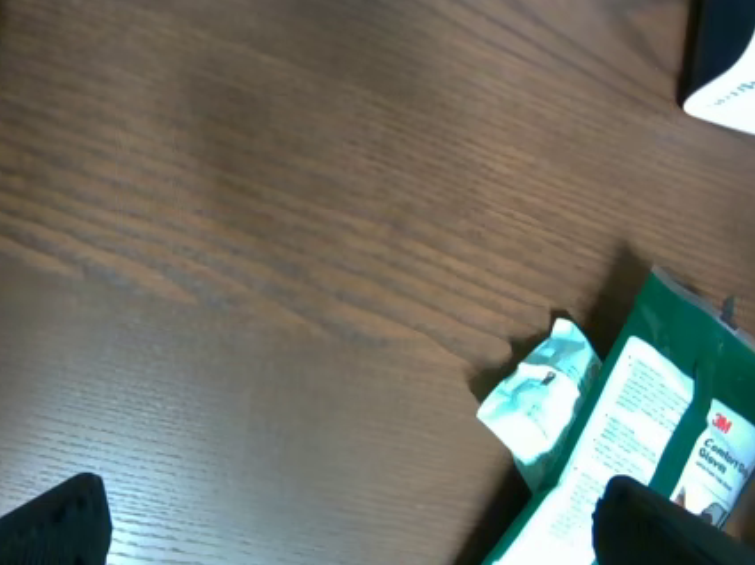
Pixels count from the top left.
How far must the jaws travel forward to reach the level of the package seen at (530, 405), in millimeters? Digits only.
193
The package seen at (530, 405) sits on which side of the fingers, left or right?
right
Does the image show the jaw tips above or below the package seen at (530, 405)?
below
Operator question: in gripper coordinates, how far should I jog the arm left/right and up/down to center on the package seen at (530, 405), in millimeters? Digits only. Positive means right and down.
(104, 121)
